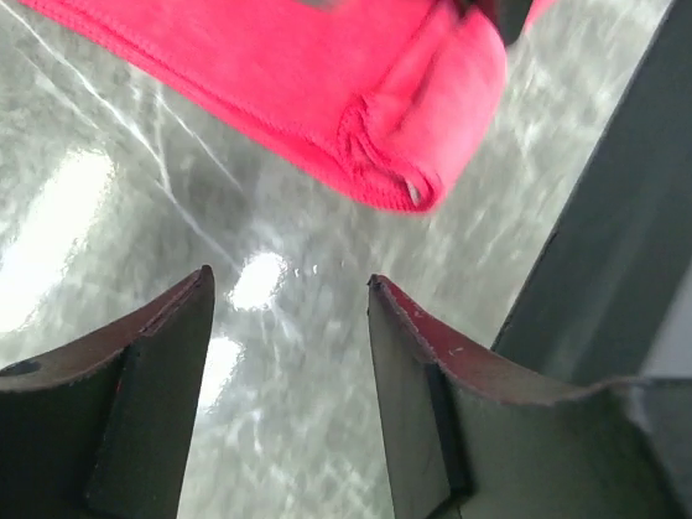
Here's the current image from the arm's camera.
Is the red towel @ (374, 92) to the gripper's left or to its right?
right
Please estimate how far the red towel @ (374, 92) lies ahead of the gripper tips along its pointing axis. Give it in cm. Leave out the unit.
13.1
